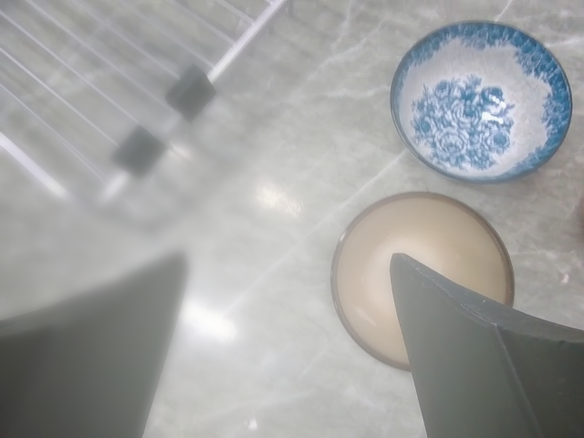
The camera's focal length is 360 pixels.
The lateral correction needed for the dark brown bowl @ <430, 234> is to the right.
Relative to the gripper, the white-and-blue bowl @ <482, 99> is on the right.
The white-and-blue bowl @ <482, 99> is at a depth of 284 millimeters.
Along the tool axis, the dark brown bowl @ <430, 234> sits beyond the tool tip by 61 millimeters.
